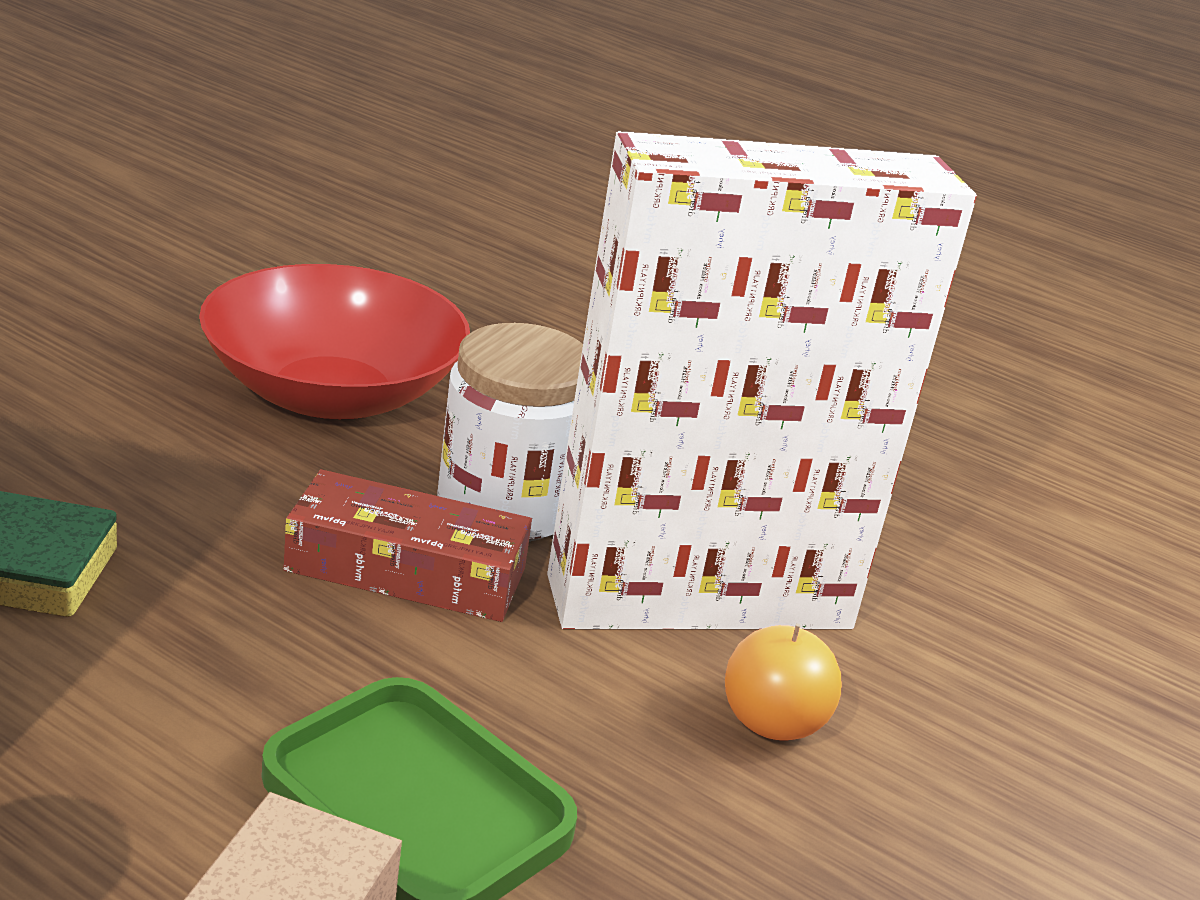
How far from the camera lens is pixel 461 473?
94.0cm

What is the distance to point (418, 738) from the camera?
79.1 cm

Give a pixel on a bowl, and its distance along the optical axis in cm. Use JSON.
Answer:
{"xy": [333, 337], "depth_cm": 113.0}

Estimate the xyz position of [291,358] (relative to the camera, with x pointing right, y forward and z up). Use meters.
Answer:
(-0.218, 1.106, 0.065)

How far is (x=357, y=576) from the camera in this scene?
0.891 meters

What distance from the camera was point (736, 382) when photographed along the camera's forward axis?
2.701ft

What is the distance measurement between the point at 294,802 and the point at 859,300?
1.263 feet

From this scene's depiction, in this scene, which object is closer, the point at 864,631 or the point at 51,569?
the point at 51,569

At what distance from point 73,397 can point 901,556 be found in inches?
21.69

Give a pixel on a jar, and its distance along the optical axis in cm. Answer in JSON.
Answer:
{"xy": [510, 421], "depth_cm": 90.8}

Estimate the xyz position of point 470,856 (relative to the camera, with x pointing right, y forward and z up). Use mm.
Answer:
(-60, 727, -189)

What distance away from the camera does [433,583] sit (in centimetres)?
88.3

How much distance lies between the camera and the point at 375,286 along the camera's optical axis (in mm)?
1138

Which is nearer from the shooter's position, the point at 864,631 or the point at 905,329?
the point at 905,329

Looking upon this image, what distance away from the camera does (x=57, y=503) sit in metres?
0.880

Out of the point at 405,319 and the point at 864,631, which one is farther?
the point at 405,319

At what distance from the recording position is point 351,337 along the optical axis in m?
1.132

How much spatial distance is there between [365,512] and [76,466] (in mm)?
200

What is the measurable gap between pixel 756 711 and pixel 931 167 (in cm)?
29.7
